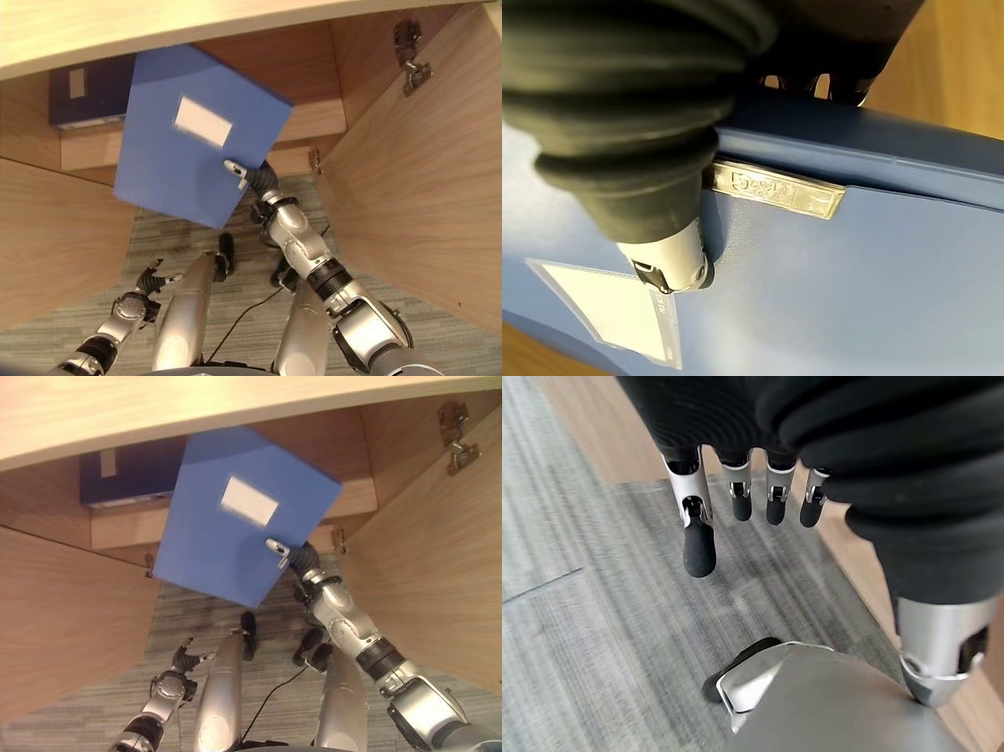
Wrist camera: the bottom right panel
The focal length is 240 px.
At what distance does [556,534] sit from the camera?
47.0cm

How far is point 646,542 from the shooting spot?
49.4 cm

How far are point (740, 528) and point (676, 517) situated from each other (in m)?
0.138

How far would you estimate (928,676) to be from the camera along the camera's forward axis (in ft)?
0.231

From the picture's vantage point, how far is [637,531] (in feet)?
1.633

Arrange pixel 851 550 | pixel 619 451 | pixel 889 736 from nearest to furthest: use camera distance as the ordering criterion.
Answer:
pixel 889 736
pixel 619 451
pixel 851 550

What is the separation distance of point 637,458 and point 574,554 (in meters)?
0.219

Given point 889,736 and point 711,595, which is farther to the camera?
point 711,595

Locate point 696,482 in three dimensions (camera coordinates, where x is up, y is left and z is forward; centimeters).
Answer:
(4.5, 2.9, 11.3)

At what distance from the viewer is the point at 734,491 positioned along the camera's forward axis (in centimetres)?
17.2

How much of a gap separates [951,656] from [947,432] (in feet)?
0.174

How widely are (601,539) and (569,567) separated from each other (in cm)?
7.5

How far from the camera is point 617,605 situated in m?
0.454

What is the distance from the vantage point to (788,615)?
50.2 cm

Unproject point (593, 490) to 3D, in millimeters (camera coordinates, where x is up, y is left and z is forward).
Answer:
(183, 341, 504)

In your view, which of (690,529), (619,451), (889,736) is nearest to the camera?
(889,736)

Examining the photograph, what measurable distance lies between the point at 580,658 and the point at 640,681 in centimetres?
11.1

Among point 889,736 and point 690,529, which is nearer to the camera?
point 889,736

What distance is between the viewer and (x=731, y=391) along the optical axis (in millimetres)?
55

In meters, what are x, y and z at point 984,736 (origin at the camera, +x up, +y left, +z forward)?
(-0.281, -0.401, 0.426)

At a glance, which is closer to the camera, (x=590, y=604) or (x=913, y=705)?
(x=913, y=705)

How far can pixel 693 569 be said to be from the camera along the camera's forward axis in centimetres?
11.8

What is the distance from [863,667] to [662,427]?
136 mm
